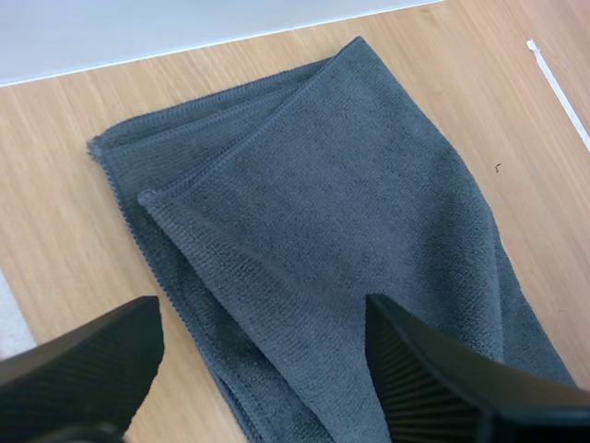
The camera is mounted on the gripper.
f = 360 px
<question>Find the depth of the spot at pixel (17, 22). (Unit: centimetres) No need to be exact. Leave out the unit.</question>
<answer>18</answer>
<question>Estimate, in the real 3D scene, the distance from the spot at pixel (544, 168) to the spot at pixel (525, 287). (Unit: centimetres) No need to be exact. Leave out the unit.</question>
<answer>11</answer>
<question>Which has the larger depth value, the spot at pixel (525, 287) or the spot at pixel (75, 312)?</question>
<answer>spot at pixel (525, 287)</answer>
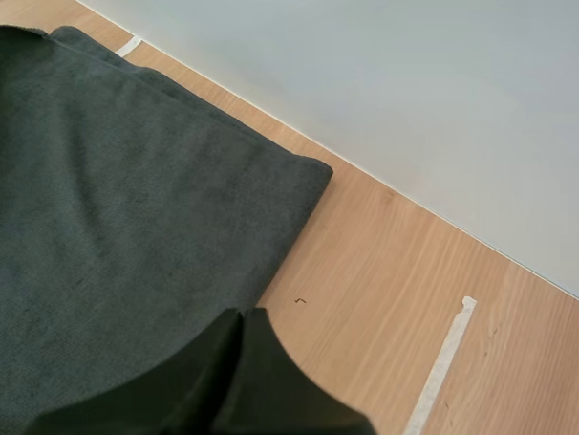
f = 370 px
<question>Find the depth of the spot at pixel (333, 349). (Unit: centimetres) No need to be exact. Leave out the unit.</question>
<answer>30</answer>
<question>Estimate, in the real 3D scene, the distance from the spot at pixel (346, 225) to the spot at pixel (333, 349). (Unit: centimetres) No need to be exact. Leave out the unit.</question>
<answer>11</answer>
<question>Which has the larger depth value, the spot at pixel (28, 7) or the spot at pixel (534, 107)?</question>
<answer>spot at pixel (28, 7)</answer>
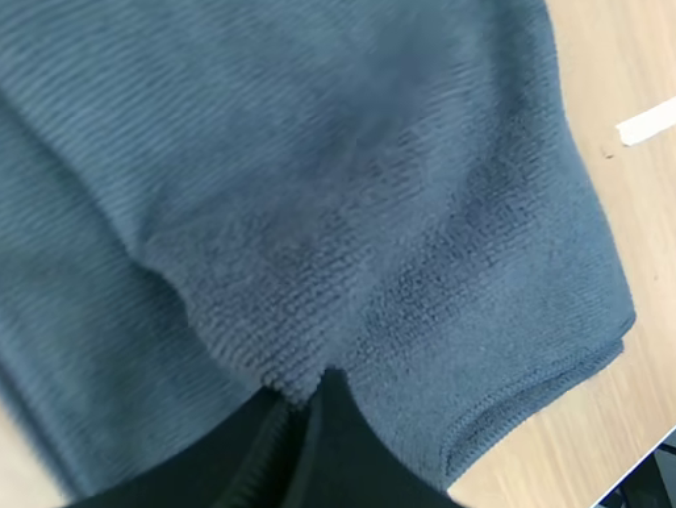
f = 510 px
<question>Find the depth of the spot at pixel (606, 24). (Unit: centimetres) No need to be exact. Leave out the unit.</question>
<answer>23</answer>
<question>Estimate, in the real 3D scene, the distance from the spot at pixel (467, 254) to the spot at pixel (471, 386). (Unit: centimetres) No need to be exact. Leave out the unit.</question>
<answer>5</answer>
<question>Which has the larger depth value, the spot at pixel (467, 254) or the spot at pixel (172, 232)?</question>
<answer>spot at pixel (467, 254)</answer>
